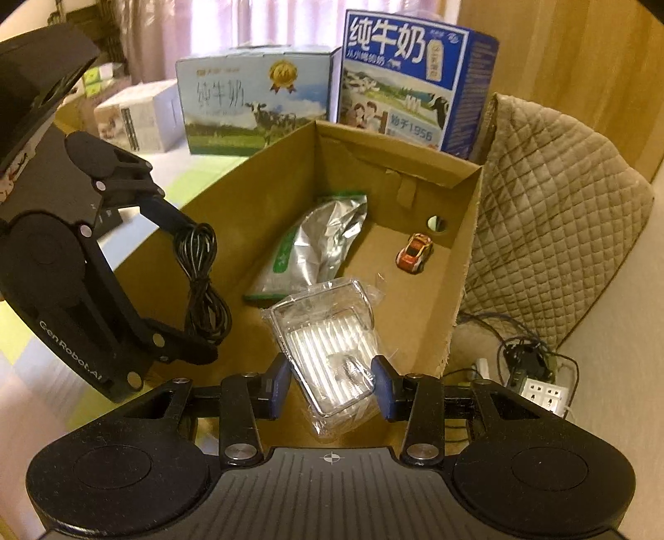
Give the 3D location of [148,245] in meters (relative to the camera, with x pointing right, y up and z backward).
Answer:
(-0.136, 0.032, -0.202)

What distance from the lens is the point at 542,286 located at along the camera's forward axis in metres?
0.576

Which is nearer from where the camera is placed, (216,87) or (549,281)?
(216,87)

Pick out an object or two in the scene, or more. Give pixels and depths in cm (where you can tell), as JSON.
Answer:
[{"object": "clear plastic packet", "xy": [327, 353]}, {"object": "quilted beige chair cover", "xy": [560, 216], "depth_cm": 46.8}, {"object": "open cardboard box", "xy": [464, 266], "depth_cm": 20.2}, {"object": "white power strip", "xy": [544, 393], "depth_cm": 51.5}]

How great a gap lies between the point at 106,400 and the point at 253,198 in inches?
10.29

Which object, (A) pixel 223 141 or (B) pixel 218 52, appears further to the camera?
(A) pixel 223 141

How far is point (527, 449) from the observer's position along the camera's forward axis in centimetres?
5.2

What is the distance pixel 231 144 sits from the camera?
511 mm

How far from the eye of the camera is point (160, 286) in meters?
0.227

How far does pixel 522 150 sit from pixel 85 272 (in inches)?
22.92

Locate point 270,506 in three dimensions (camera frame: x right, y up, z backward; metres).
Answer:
(-0.010, -0.037, -0.043)

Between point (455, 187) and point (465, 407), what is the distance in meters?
0.306

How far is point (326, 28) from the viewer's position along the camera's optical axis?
1004 millimetres

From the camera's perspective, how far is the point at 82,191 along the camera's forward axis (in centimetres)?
12.0

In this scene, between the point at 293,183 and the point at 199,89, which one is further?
the point at 199,89

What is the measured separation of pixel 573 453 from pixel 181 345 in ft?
0.546

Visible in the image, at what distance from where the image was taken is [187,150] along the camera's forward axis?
21.51 inches

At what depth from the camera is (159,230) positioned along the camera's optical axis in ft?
0.682
